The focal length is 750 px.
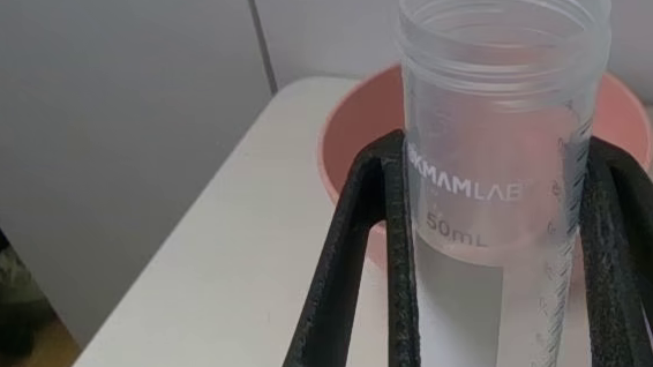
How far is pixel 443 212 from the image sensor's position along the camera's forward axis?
0.117 metres

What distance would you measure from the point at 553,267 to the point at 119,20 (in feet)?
1.624

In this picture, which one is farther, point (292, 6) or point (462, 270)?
point (292, 6)

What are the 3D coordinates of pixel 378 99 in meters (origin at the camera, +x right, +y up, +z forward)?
(0.028, 0.043, 0.384)

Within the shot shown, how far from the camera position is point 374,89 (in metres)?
0.380

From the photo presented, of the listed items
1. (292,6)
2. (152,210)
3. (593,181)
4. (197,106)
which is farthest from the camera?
(152,210)

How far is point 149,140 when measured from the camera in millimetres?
651

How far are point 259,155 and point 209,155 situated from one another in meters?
0.160

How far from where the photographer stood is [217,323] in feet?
1.271

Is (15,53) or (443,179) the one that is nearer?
(443,179)

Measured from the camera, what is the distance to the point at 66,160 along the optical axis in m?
0.715

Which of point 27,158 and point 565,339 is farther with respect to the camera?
point 27,158

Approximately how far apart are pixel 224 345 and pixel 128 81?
29.8cm

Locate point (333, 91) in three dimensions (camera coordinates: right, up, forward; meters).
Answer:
(0.007, 0.063, 0.514)

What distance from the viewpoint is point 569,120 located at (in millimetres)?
105

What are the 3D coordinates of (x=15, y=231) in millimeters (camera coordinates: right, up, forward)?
(-328, -51, 847)

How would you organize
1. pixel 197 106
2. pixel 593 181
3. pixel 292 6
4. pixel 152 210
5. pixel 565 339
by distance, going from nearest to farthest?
1. pixel 593 181
2. pixel 565 339
3. pixel 292 6
4. pixel 197 106
5. pixel 152 210

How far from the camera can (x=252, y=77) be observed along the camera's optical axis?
0.551m

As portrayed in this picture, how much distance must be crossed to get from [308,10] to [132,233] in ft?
1.201

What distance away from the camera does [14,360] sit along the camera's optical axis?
4.597 ft

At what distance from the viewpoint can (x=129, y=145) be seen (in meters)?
0.666

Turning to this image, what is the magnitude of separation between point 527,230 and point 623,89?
9.54 inches

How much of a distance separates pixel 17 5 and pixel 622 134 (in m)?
0.462
